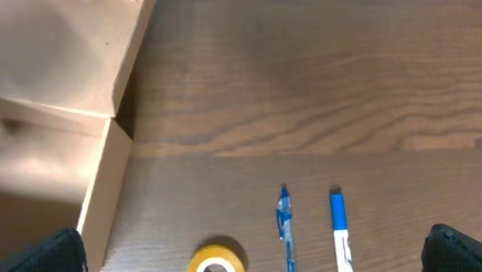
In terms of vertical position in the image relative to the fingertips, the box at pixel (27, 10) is further up.
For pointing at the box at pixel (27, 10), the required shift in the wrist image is up.
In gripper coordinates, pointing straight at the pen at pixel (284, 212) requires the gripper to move down.
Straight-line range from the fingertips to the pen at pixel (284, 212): 29.9 cm.
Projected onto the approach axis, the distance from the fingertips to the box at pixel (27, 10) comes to 26.5 cm.
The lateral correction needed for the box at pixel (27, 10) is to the left.
